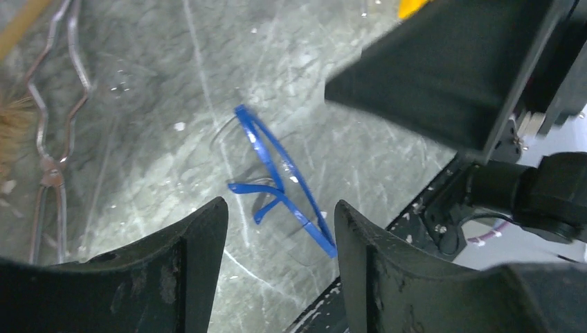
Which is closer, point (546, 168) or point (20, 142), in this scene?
point (20, 142)

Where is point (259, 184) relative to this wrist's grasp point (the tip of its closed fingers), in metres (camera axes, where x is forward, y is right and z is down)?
(0.108, -0.023, -0.003)

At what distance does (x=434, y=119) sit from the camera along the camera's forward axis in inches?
5.21

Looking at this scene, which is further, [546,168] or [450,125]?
[546,168]

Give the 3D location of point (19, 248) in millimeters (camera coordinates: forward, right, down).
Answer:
(197, -182, 53)

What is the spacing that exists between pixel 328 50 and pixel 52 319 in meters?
0.274

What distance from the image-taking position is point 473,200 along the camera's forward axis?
1.240ft

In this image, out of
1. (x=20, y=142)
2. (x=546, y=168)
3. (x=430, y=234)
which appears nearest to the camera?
(x=20, y=142)

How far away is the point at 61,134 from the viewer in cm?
19.7

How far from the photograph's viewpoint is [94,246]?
0.217 meters

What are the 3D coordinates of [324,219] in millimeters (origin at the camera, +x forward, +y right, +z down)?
(300, 32, 51)

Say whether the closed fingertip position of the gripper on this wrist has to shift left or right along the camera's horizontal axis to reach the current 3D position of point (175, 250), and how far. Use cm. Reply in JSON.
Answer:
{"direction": "left", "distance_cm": 2.7}

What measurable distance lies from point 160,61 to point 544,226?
1.255 ft

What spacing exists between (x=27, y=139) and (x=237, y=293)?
0.651 feet

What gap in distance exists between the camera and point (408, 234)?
1.199 feet

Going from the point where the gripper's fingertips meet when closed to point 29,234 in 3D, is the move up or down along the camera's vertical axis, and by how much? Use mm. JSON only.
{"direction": "down", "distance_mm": 27}

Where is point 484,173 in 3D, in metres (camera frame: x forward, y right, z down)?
(0.366, 0.238, 0.007)

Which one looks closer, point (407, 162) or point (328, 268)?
point (328, 268)

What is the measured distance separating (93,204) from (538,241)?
0.660 metres

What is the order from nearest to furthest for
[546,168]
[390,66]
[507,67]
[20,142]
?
[507,67], [390,66], [20,142], [546,168]

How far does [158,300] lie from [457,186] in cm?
39.1

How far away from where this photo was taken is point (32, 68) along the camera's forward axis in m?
0.185

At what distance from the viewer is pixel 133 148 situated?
0.217 m

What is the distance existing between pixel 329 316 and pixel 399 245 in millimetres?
280

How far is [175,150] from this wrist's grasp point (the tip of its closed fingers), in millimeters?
122

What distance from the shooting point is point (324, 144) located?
0.290 metres

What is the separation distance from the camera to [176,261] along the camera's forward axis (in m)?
0.082
